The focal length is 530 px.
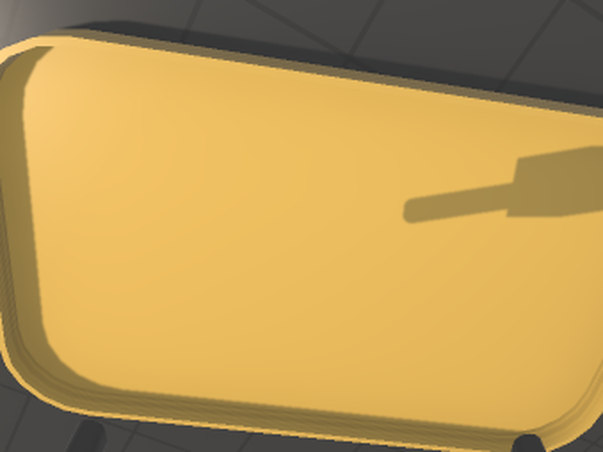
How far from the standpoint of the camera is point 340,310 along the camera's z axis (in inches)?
8.03

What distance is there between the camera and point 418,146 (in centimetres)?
17.2

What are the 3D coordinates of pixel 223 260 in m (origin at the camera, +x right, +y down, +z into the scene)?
(-0.028, 0.012, 0.194)

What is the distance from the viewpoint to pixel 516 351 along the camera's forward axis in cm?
21.3

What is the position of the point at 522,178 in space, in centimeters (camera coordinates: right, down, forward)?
(7.4, -1.6, 17.7)

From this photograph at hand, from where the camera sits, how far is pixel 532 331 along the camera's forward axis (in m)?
0.208

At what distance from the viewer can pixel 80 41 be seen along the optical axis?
5.82 inches

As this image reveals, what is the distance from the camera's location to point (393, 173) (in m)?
0.177

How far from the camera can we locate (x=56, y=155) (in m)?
0.175

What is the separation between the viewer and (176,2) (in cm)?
15.5

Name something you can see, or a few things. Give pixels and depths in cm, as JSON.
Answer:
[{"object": "tray", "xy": [319, 244], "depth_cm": 19.0}]
